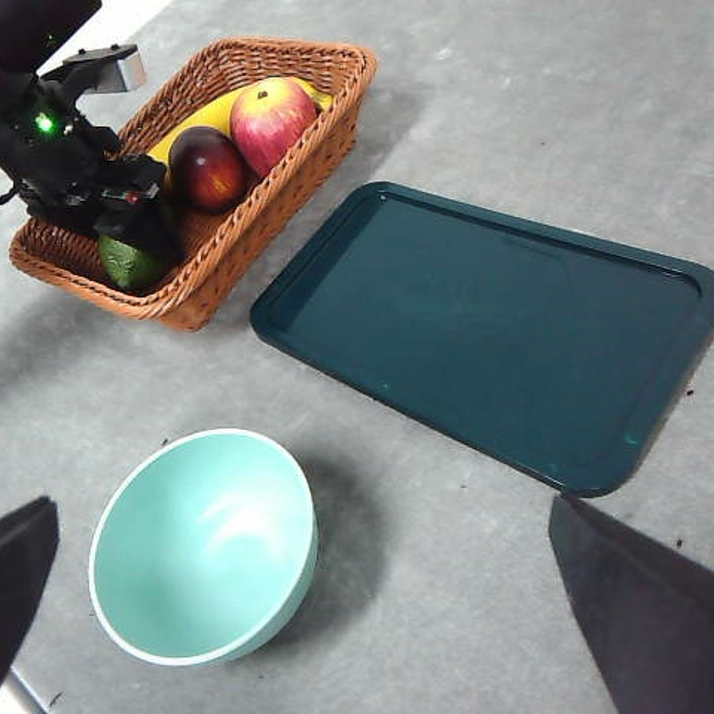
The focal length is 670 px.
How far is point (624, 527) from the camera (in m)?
0.106
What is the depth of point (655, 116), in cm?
48.8
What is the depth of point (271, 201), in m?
0.478
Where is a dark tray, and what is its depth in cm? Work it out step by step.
Pixel: (485, 329)
Endpoints: (321, 226), (678, 401)
Apparent size = √((678 - 321)² + (401 - 226)²) = 398 px
Actual size ≈ 27.2 cm
Distance from the camera = focal length · actual size / apparent size = 670 · 27.2 / 398 = 45.8 cm
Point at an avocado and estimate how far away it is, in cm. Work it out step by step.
Pixel: (130, 261)
Endpoints: (100, 257), (156, 280)
Apparent size = √((156 - 100)² + (280 - 257)²) = 61 px
Actual size ≈ 4.4 cm
Distance from the camera = focal length · actual size / apparent size = 670 · 4.4 / 61 = 48.3 cm
